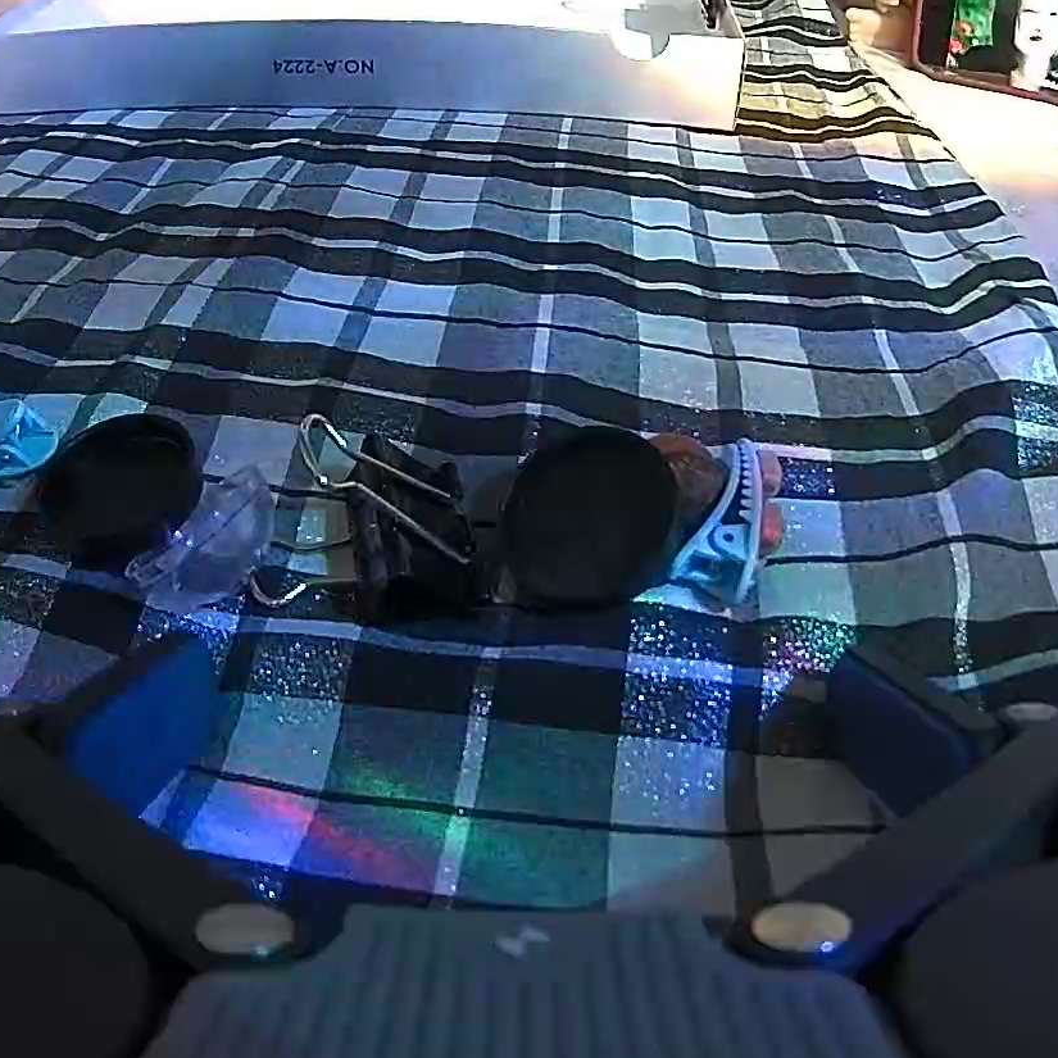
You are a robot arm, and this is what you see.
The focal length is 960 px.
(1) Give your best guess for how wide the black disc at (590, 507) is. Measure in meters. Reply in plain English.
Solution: That'd be about 0.030 m.
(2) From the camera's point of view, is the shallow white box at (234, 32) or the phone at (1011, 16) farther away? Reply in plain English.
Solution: The phone, by depth.
